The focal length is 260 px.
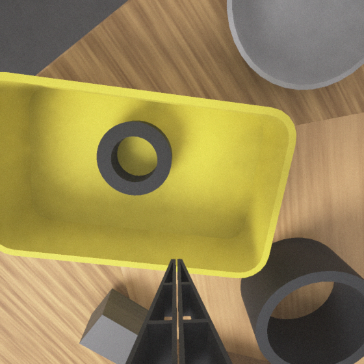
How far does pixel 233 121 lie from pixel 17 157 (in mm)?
156

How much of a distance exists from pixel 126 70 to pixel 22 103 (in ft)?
0.246

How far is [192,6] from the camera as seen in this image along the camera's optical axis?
6.92 inches

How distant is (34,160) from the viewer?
0.199 m

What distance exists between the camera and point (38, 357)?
0.253m

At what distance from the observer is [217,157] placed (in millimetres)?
200

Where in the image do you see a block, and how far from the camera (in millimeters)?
(113, 327), 206 millimeters

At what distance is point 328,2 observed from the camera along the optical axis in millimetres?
173

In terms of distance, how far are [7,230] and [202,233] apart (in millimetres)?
141

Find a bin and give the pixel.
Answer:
[174,220]

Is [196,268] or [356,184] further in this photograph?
[356,184]

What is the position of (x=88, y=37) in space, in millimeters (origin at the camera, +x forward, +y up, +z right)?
(180, 99, -64)

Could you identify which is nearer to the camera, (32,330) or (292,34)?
(292,34)

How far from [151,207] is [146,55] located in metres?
0.113

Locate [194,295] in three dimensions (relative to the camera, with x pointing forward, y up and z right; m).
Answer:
(0.123, -0.053, 0.006)

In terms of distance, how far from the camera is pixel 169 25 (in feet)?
0.587

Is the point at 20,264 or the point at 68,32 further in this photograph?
the point at 68,32

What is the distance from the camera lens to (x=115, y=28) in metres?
0.179

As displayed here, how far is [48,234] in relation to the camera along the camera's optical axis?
189mm

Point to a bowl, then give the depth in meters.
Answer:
[299, 39], 0.179 meters
